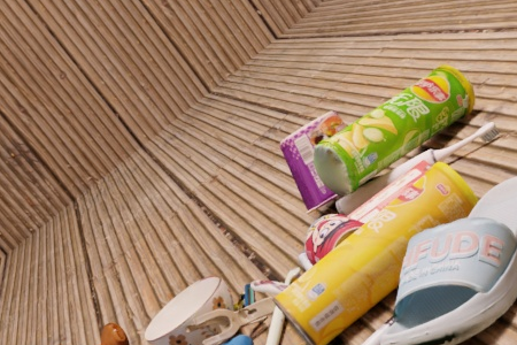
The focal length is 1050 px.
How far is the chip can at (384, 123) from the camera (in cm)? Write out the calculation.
Edges: (319, 178), (467, 78)
Actual size across the view ≈ 21.6 cm
Size in pixels = √((467 − 319)² + (178 − 78)²) = 179 px
Distance = focal length × actual size / size in pixels = 1050 × 21.6 / 179 = 126.7 cm
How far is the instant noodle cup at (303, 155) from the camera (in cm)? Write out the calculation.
Edges: (314, 119), (313, 210)
Actual size across the view ≈ 11.6 cm
Size in pixels = √((314 − 313)² + (210 − 119)²) = 91 px
Distance = focal length × actual size / size in pixels = 1050 × 11.6 / 91 = 133.8 cm
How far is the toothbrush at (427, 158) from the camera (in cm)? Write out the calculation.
Edges: (337, 210), (496, 126)
Actual size across the view ≈ 21.2 cm
Size in pixels = √((496 − 337)² + (210 − 126)²) = 180 px
Distance = focal length × actual size / size in pixels = 1050 × 21.2 / 180 = 123.7 cm
